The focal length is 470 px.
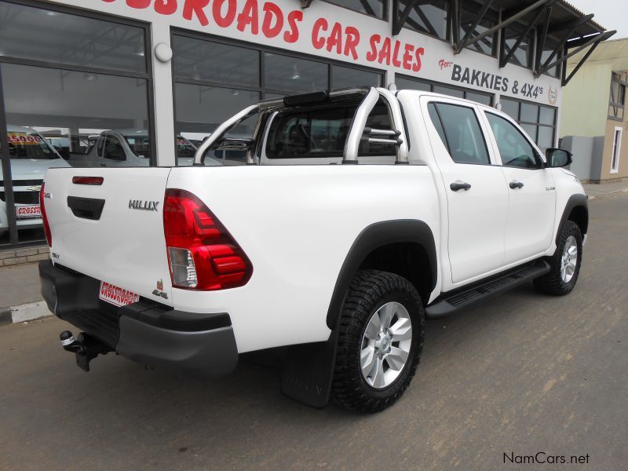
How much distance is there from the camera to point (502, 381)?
3012mm

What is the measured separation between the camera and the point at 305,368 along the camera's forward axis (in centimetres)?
236

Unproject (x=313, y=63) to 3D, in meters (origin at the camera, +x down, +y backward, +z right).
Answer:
(-3.23, -8.95, -0.01)

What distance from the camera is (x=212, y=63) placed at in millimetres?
7480

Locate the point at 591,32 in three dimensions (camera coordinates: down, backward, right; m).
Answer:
(-7.03, -16.45, 9.62)

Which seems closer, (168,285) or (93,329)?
(168,285)

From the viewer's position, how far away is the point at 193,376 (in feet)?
6.45

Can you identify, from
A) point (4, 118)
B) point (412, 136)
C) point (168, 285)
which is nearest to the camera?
point (168, 285)

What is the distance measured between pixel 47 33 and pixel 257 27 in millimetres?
3104

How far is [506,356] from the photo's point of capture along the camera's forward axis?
133 inches

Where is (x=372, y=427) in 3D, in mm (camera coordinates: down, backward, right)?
(1022, -2527, 311)

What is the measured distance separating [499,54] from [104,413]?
14.4m

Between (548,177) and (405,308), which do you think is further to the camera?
(548,177)

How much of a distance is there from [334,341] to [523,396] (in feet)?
4.34

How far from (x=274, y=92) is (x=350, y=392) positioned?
22.8 ft

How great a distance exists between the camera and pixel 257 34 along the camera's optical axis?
25.4 ft

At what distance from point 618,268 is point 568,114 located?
20719mm

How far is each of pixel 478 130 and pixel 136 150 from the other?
5047 millimetres

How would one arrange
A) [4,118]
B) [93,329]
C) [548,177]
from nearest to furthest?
[93,329]
[548,177]
[4,118]

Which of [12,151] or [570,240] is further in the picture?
[12,151]

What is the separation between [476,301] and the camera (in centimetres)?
328

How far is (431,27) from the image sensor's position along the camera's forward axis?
11.6 m

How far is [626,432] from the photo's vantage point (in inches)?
96.7
